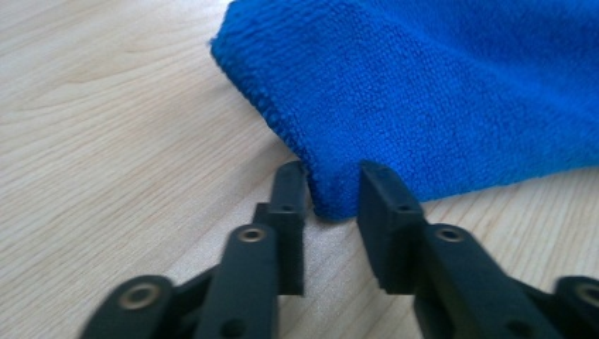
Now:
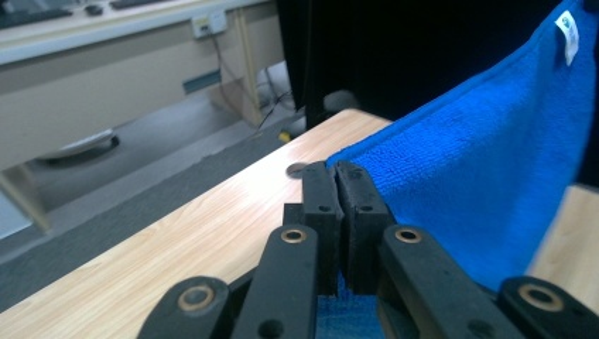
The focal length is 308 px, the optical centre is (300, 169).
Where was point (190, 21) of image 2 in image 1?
out of view
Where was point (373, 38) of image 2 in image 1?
out of view
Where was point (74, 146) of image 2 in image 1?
out of view
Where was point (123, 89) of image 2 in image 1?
out of view
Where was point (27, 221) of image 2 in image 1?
out of view
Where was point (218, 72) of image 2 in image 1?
out of view
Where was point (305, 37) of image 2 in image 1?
out of view
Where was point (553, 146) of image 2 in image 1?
out of view
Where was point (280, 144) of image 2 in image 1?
out of view
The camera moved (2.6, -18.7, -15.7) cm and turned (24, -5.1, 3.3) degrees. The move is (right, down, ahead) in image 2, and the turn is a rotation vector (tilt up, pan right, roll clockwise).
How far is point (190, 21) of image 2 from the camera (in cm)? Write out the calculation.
Same point in image 1: out of view, so can't triangulate
Estimated depth: about 136.1 cm
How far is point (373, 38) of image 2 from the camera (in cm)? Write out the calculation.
Same point in image 1: out of view, so can't triangulate
Estimated depth: about 141.2 cm
